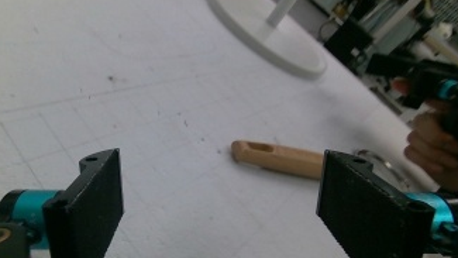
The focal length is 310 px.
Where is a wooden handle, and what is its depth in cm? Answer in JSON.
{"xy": [296, 161], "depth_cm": 23.3}
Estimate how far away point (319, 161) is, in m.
0.245
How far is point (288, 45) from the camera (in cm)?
42.1
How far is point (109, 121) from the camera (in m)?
0.183
